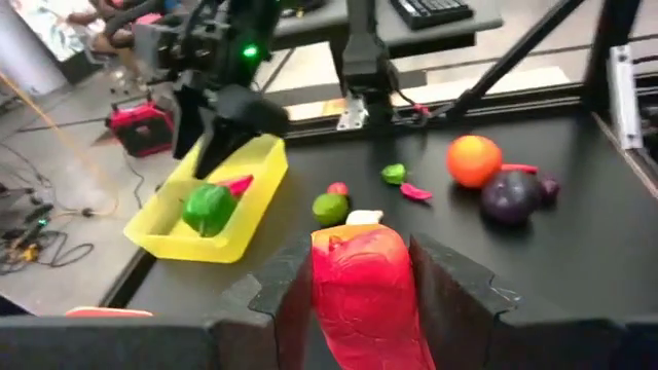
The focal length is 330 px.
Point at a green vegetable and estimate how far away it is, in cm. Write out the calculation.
Location: (211, 204)
Edge pixels: (195, 230), (222, 186)
Apparent span = √((222 - 195)² + (230 - 186)²) = 52 px
Real span ≈ 7.9 cm
Distance = focal length · real span / apparent span = 330 · 7.9 / 52 = 50.1 cm
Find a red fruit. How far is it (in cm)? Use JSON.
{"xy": [336, 188], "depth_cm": 51.0}
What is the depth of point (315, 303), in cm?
9.6
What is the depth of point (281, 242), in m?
0.499
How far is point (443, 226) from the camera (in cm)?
44.6
